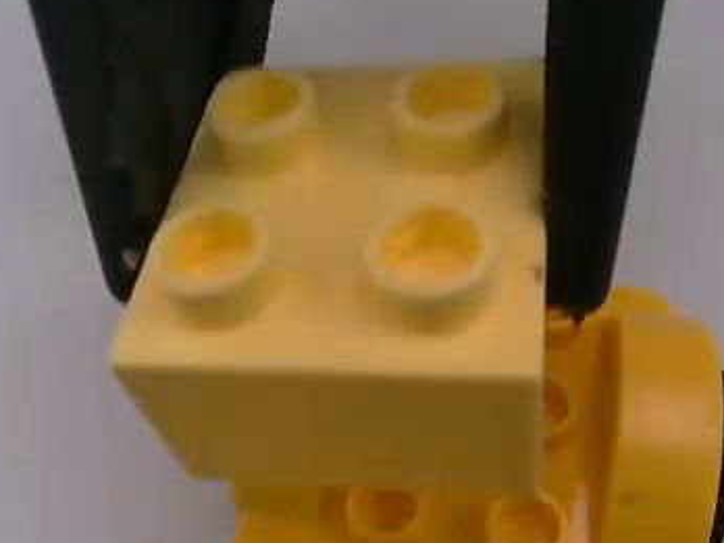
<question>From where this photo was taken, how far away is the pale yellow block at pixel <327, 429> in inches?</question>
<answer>2.5</answer>
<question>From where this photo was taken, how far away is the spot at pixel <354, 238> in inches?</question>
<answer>2.6</answer>
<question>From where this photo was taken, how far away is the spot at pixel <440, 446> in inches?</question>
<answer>2.5</answer>
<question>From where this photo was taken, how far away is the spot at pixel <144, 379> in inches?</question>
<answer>2.4</answer>
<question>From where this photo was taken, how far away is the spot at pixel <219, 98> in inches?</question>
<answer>2.9</answer>
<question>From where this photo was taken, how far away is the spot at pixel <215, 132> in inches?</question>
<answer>2.8</answer>
